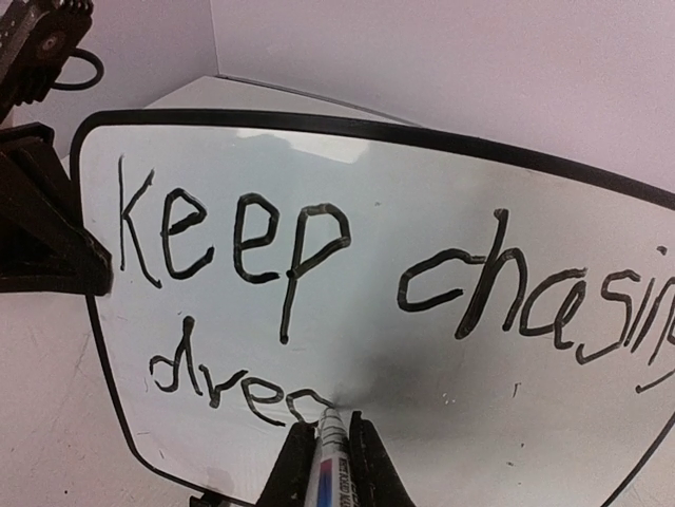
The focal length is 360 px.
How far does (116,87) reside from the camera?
0.53 m

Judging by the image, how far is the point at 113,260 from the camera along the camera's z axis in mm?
135

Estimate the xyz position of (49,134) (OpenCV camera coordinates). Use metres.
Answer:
(-0.161, -0.070, 0.158)

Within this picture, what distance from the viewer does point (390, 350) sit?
0.12 m

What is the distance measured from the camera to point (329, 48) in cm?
55.0

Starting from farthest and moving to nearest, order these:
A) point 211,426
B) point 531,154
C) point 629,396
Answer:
point 211,426, point 629,396, point 531,154

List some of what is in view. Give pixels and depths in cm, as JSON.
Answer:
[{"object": "smooth pen", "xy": [333, 471], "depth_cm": 6.8}, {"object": "glossy whiteboard", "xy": [444, 211], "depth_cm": 10.5}]

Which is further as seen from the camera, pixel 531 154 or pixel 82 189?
pixel 82 189

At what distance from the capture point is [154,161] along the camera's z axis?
0.12 meters

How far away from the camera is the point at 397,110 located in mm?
563

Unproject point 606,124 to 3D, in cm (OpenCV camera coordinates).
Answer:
(38.1, -18.2, 37.7)

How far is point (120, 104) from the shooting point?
560mm

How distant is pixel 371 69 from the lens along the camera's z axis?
53.7cm

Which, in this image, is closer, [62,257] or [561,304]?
[561,304]

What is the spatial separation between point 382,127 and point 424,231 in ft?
0.11

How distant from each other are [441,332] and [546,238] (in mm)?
48

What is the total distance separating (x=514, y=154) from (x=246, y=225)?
8.8 centimetres

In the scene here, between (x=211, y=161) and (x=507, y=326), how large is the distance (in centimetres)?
11.5
